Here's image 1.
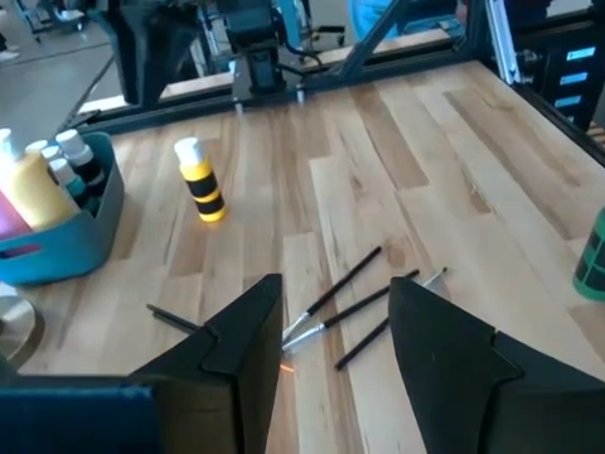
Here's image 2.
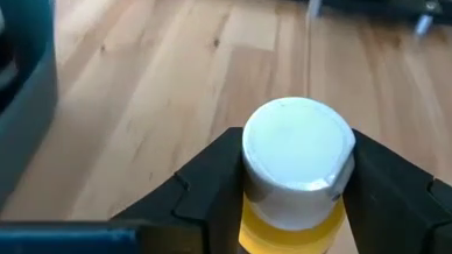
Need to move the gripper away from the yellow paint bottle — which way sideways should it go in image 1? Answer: Right
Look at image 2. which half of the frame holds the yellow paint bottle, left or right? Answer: Right
